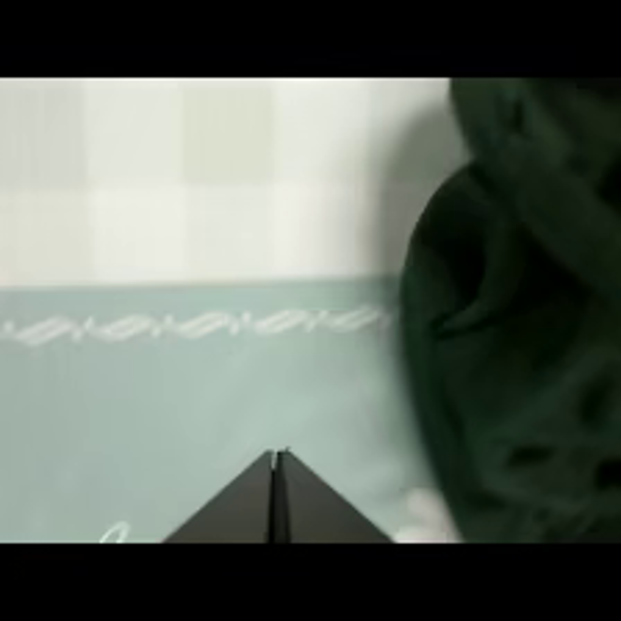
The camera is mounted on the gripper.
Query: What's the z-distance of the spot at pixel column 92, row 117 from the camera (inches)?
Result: 11.1 in.
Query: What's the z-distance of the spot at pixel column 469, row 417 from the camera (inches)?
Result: 12.4 in.
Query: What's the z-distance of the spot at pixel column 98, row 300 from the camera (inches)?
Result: 11.9 in.
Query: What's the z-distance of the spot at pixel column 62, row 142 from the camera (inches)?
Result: 11.2 in.
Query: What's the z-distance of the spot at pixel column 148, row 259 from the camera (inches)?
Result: 11.8 in.
